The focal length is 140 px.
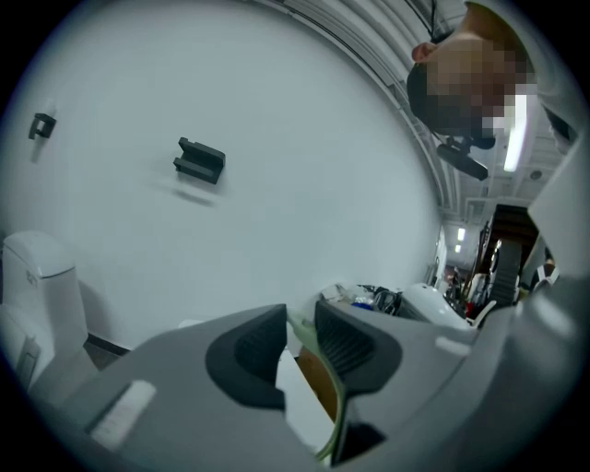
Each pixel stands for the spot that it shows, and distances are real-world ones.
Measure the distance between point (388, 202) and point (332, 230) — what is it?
2.080ft

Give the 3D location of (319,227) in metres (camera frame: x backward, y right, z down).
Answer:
(-0.725, 0.123, -0.045)

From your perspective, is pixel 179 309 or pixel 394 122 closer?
pixel 179 309

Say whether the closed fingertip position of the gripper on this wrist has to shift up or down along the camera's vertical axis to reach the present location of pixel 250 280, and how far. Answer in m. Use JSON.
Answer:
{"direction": "down", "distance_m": 0.155}

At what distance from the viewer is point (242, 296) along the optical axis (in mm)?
600

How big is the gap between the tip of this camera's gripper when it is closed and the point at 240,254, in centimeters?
52.6

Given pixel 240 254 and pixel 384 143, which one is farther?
pixel 384 143

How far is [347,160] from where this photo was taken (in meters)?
0.749

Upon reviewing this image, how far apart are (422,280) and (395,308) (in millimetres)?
2130

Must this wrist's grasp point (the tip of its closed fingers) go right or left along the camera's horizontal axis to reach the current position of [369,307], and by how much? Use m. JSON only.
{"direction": "right", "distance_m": 0.375}

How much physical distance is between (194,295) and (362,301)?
0.836 metres

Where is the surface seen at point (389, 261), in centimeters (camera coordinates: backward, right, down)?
(-111.7, 84.9, 23.4)

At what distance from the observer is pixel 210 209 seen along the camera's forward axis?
0.496 meters

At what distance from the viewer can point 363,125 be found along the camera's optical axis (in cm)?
78.3

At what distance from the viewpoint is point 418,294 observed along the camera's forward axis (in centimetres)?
51.8

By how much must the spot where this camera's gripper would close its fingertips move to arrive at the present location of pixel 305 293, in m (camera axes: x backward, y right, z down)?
(-0.643, 0.045, 0.277)

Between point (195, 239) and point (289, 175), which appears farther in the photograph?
point (289, 175)

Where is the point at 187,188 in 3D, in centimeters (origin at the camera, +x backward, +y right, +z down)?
(-44.3, -42.1, -18.3)

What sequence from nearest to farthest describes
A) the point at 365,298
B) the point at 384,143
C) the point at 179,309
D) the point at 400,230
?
the point at 179,309
the point at 365,298
the point at 384,143
the point at 400,230

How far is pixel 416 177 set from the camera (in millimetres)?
1227

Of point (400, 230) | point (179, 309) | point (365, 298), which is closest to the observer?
point (179, 309)

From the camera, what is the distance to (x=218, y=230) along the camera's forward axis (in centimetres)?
52.1

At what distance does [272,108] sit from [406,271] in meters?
1.939

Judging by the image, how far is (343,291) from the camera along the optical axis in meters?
0.779

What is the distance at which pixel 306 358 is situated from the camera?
747 mm

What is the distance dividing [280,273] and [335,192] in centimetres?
52.4

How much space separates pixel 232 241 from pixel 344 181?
680mm
